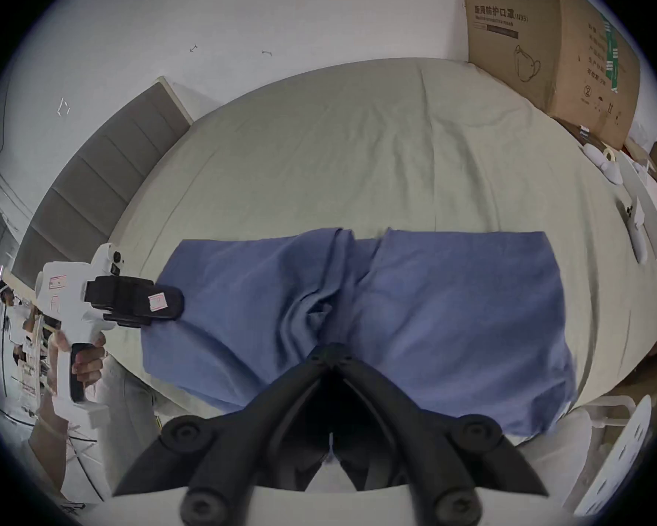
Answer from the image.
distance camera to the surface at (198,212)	13 in
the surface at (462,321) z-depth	5 in
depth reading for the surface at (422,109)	12 in
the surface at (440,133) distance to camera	10 in
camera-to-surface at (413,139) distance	10 in
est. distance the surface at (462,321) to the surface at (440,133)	11 in
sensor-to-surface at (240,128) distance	19 in
